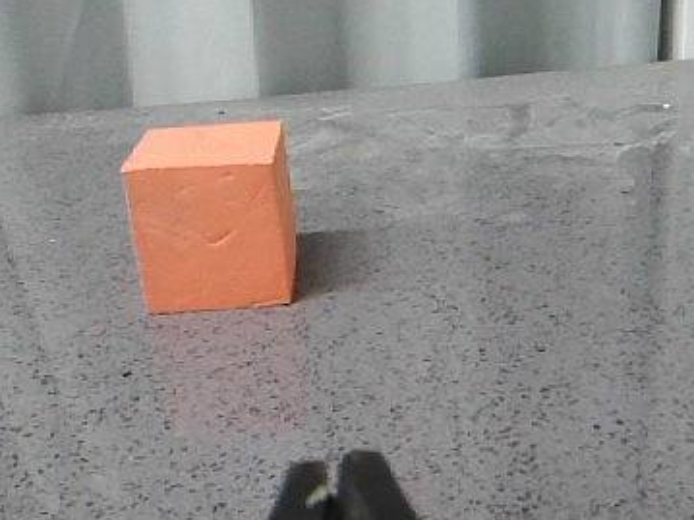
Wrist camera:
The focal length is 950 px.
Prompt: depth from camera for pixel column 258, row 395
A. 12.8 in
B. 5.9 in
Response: A

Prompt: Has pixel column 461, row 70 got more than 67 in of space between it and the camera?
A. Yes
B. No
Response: B

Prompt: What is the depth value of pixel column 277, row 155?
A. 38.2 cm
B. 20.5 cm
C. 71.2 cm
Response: A

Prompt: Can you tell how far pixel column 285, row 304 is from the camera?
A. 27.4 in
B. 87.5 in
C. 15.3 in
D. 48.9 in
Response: C

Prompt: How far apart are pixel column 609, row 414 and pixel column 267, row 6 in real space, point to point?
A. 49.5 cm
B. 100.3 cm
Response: A

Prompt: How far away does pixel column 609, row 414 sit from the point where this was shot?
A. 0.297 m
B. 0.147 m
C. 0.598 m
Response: A

